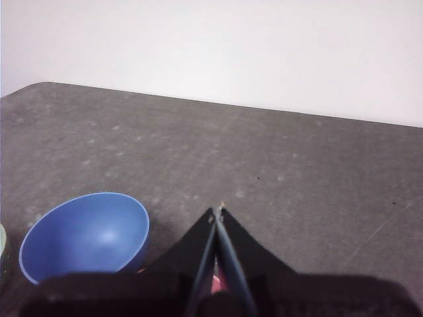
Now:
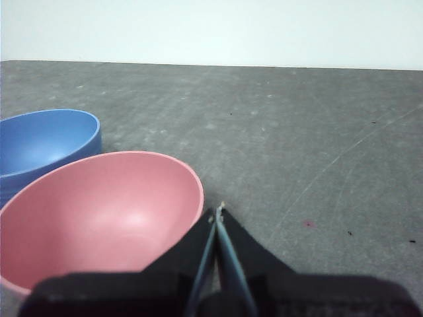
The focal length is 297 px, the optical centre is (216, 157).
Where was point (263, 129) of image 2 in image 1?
[289, 203]
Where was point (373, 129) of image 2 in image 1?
[392, 213]
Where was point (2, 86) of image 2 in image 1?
[42, 121]
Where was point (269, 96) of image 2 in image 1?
[295, 155]
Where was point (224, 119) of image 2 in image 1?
[252, 185]
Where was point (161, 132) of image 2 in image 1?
[195, 198]
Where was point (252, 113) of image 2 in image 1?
[278, 179]
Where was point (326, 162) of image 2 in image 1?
[348, 253]
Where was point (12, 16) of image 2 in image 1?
[48, 42]
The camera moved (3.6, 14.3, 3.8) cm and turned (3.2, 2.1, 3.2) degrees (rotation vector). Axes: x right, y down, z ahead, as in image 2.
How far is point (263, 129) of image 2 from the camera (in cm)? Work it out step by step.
In image 1: (289, 203)
Lens distortion: small
Corrected for the turn = (289, 203) rotated by (-3.2, -2.1, -3.2) degrees = (281, 216)
Parallax in y = 216 - 129 = 87 px
Pixels from centre = 216 - 157 = 59 px
Depth = (focal length * move down - pixels from centre * move ahead) / parallax = (297 * 14.3 - 59 * 3.8) / 87 = (4247.1 - 224.2) / 87 = 4022.9 / 87 = 46.2 cm
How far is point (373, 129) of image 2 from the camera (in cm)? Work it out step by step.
In image 1: (392, 213)
Lens distortion: small
Corrected for the turn = (392, 213) rotated by (-3.2, -2.1, -3.2) degrees = (383, 219)
Parallax in y = 219 - 129 = 90 px
Pixels from centre = 219 - 157 = 62 px
Depth = (focal length * move down - pixels from centre * move ahead) / parallax = (297 * 14.3 - 62 * 3.8) / 90 = (4247.1 - 235.6) / 90 = 4011.5 / 90 = 44.6 cm
